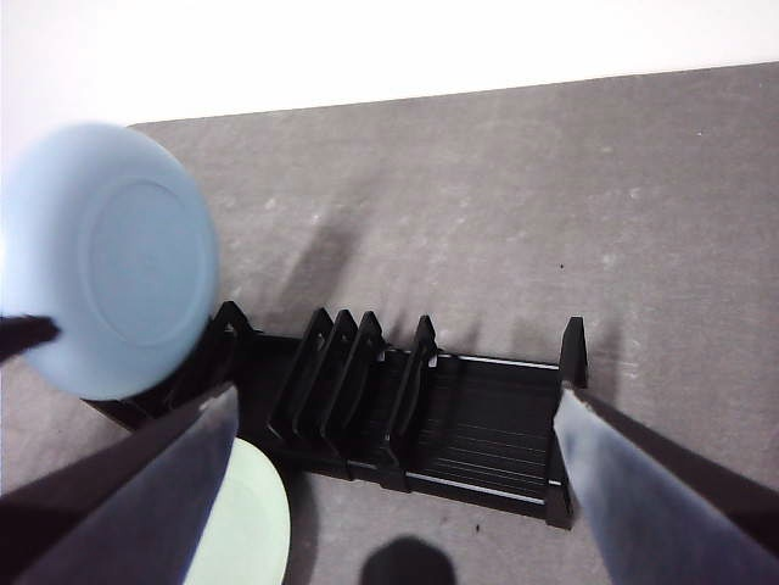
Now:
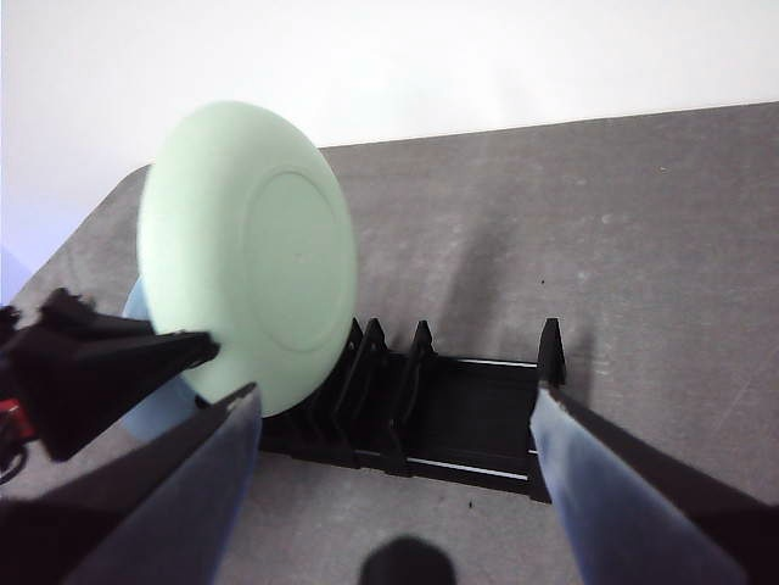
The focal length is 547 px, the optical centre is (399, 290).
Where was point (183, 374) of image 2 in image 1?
moved
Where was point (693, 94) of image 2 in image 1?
[735, 48]
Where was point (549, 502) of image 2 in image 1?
[568, 529]
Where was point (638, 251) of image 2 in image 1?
[672, 232]
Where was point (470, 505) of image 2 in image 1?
[477, 528]
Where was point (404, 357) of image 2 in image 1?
[405, 353]
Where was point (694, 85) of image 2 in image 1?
[737, 38]
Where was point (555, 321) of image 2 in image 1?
[580, 319]
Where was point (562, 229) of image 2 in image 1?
[584, 205]
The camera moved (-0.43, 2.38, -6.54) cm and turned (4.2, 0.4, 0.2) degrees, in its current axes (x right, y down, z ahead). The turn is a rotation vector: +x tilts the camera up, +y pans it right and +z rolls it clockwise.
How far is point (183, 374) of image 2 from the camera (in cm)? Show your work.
Same point in image 1: it moved, so can't triangulate
Depth ≈ 33.9 cm
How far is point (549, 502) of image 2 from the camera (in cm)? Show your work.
Same point in image 1: (568, 529)
Lens distortion: small
With the camera's turn undone = (568, 529) rotated by (-4.2, -0.4, -0.2) degrees = (571, 577)
Disparity in y = 577 − 502 = 75 px
Pixels from centre = 577 − 290 = 287 px
Depth = (focal length × move down − pixels from centre × move ahead) ÷ disparity = (547 × 2.38 − 287 × (-6.54)) ÷ 75 = (1301.86 − (-1876.98)) ÷ 75 = 3178.84 ÷ 75 = 42.4 cm
